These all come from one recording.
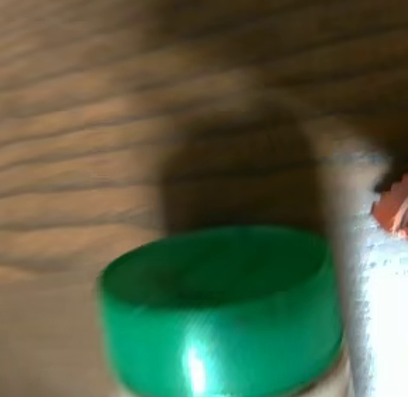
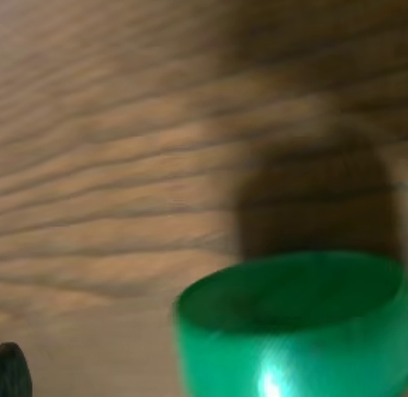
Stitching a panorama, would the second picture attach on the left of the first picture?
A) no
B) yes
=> B)
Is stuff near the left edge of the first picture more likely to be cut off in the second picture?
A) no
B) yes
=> A)
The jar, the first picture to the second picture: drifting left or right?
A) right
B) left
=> A)
